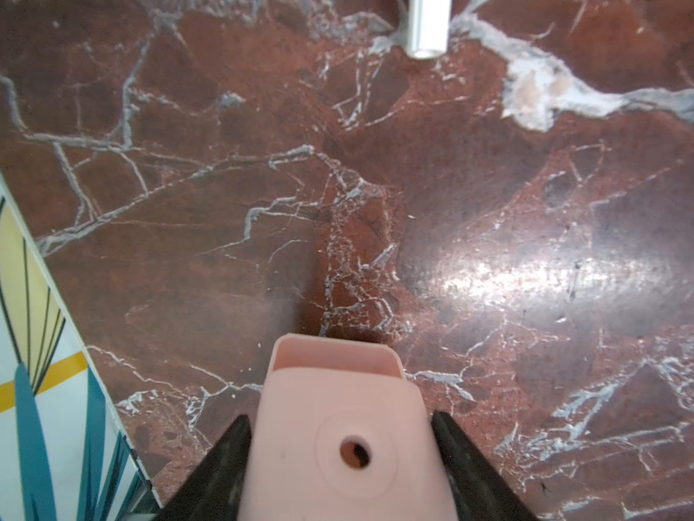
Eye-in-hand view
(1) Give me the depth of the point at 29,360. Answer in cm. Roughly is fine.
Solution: 19 cm.
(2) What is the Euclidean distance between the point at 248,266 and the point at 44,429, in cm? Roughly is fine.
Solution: My estimate is 20 cm.
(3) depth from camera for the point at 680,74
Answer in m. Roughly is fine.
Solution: Roughly 0.10 m from the viewpoint.
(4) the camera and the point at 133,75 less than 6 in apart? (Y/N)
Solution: Y
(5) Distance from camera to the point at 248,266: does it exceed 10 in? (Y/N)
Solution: N
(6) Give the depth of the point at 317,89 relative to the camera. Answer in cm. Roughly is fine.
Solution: Estimated at 11 cm.
